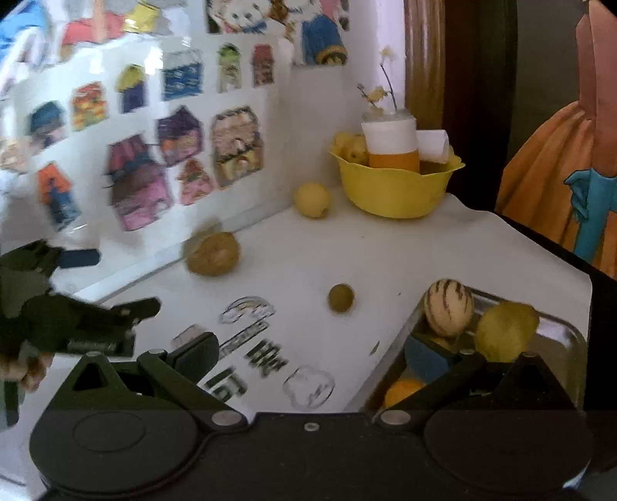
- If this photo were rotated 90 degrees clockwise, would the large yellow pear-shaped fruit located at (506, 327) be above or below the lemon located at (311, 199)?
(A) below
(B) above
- (A)
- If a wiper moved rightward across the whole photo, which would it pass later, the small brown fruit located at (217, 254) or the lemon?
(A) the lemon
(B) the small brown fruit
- (A)
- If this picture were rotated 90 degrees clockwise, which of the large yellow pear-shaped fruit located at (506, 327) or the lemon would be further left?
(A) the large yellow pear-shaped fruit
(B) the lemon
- (A)
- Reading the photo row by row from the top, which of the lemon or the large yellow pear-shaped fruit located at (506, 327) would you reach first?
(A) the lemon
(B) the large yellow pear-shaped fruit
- (A)
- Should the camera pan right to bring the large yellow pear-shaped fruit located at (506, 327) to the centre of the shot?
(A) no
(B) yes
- (B)
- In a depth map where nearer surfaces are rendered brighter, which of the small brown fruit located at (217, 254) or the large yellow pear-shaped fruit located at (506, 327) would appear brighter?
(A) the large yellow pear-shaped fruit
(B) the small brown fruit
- (A)
